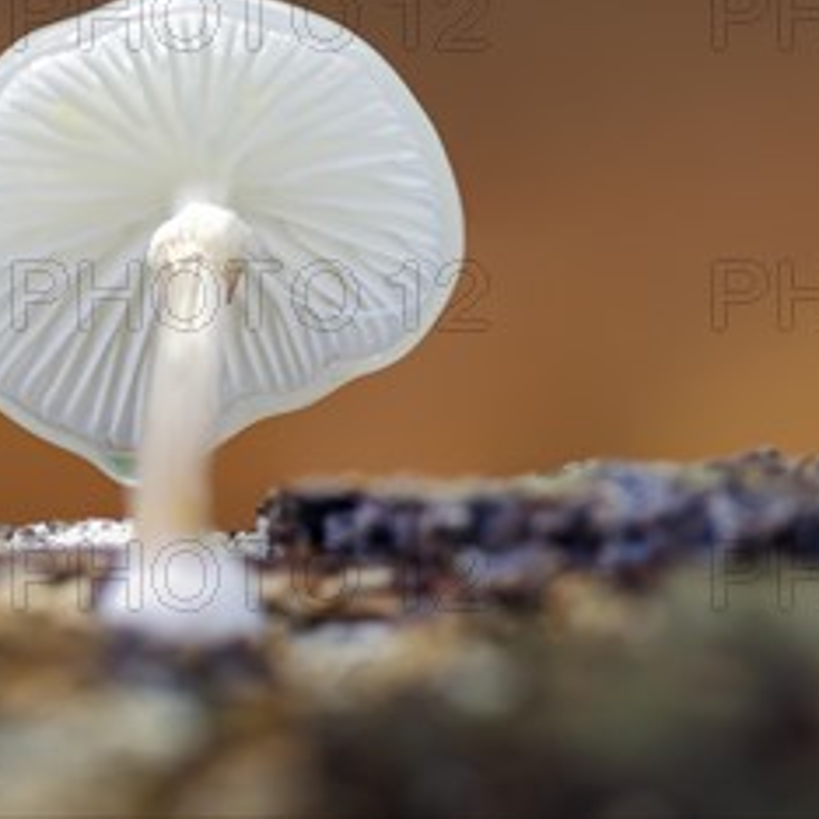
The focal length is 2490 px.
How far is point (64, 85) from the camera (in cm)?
13.7
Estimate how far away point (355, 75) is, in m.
0.136
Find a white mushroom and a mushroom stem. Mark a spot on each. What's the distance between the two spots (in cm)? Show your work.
White mushroom: at (180, 229), depth ≈ 13.7 cm
Mushroom stem: at (183, 372), depth ≈ 13.2 cm
Offset in the image plane ≈ 0.8 cm
Depth offset = 13.7 - 13.2 = 0.5 cm
Total distance = sqrt(offset in the image plane^2 + depth offset^2) = sqrt(0.8^2 + 0.5^2) = 0.9 cm
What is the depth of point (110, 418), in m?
0.154
